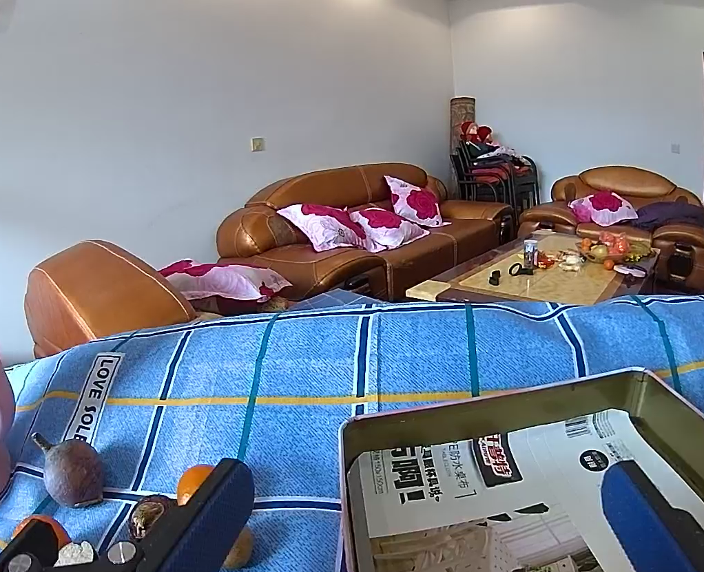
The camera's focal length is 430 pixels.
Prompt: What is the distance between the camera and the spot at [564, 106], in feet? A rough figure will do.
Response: roughly 11ft

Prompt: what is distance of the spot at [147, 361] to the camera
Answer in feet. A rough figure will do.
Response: roughly 1ft

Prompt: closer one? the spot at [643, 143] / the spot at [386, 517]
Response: the spot at [386, 517]

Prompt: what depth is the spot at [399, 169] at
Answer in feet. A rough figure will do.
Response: roughly 11ft

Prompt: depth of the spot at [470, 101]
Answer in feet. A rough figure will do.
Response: roughly 13ft

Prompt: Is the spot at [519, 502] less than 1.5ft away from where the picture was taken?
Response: yes

